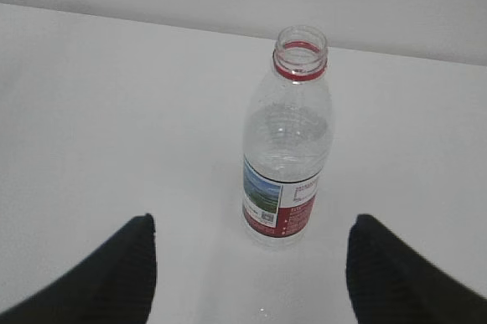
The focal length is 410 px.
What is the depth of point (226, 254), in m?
0.391
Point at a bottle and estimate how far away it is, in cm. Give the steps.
Position in the image: (289, 117)
Edge pixels: (243, 132), (332, 139)
Span in pixels = √((332 − 243)² + (139 − 132)²) = 89 px
Physical span ≈ 6.2 cm
Distance from the camera = focal length × physical span / span in pixels = 410 × 6.2 / 89 = 28.6 cm
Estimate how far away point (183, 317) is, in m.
0.354
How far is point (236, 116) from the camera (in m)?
0.501
